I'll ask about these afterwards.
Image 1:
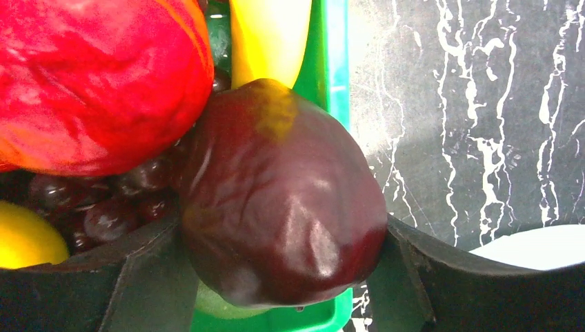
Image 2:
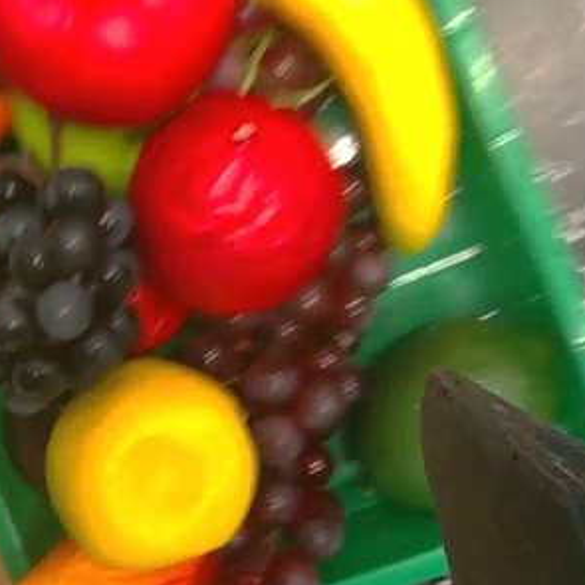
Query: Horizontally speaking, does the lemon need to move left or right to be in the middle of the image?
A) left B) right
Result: B)
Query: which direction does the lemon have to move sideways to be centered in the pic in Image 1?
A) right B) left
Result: A)
